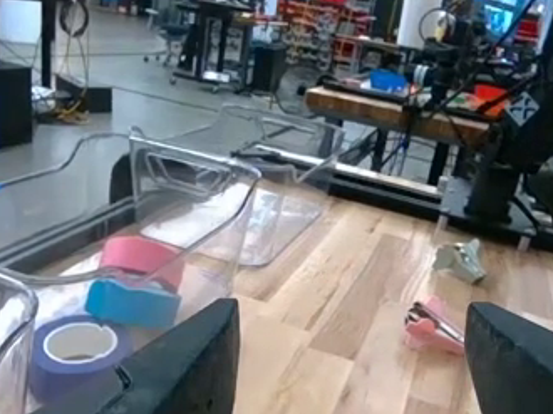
In standard pixel coordinates, does the purple tape roll seen at [81, 346] have a larger x-coordinate than the pink stapler remover seen at [434, 334]? Answer in JSON. -> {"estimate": "no"}
A person facing the same way as the camera: which side of the purple tape roll seen at [81, 346] is the pink stapler remover seen at [434, 334] on for them, left or right? Answer in JSON. -> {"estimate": "right"}
Does the blue tape roll seen at [141, 305] appear somewhere other than right of the photo's centre? Answer in JSON. -> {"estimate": "yes"}
